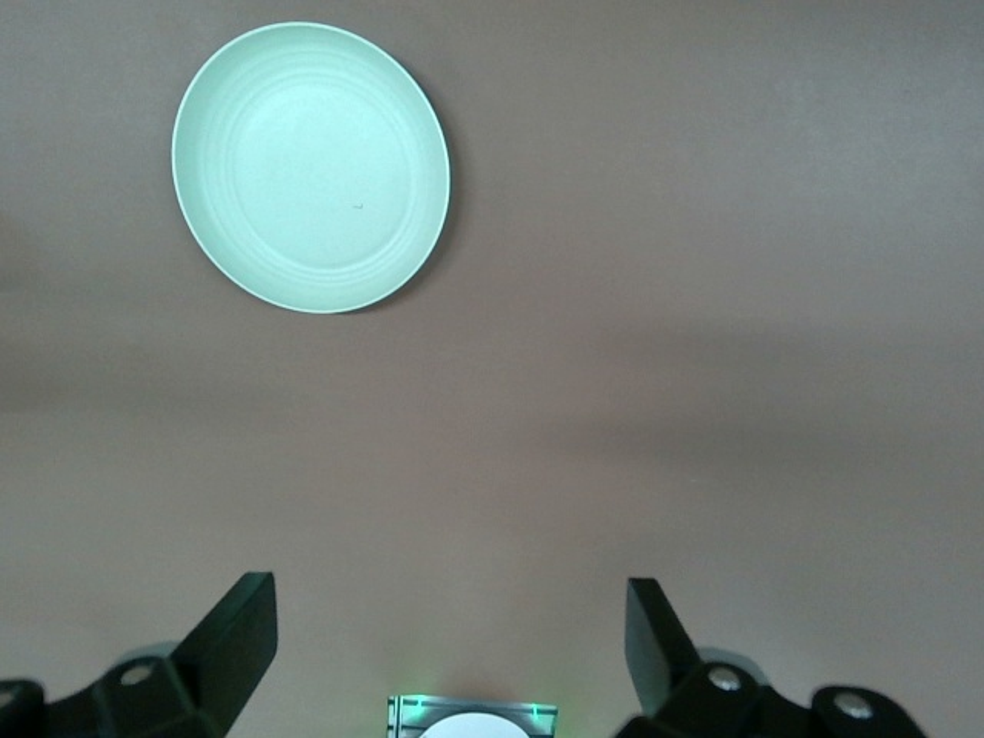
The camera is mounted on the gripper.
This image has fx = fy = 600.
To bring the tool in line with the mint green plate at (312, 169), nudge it left.
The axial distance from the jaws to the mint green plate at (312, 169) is 36.4 cm.
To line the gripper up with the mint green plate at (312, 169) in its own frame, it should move 14.1 cm to the left and 19.0 cm up.
